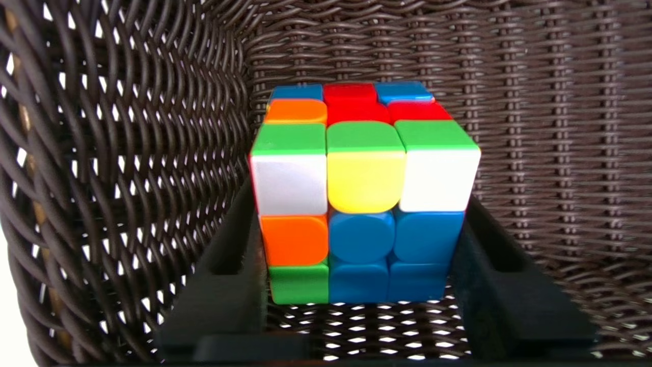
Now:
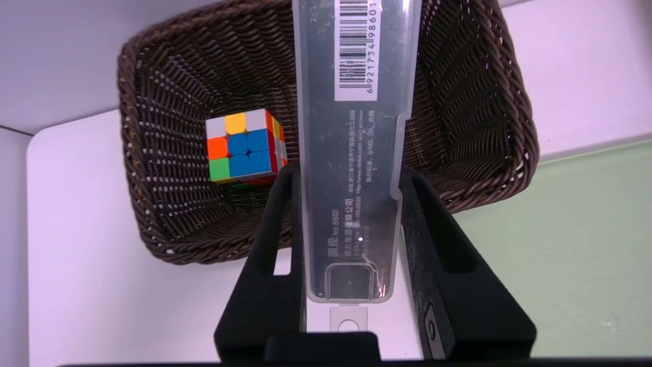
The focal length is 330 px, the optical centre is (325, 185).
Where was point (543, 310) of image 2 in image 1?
out of view
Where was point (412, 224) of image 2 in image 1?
on the gripper
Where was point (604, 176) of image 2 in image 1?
out of view
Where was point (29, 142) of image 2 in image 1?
out of view
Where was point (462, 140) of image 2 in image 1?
out of view
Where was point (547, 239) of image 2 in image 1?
out of view
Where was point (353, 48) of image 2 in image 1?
out of view
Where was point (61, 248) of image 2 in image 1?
out of view
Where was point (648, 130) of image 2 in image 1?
out of view
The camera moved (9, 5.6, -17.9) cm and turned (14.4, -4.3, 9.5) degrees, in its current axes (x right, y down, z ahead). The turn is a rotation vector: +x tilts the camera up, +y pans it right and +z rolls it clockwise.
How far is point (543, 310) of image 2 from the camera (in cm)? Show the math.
Same point in image 1: out of view, so can't triangulate
Estimated depth ≈ 28.4 cm
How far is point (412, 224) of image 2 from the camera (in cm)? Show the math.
Same point in image 1: it moves with the camera, so can't triangulate
Estimated depth ≈ 9.1 cm
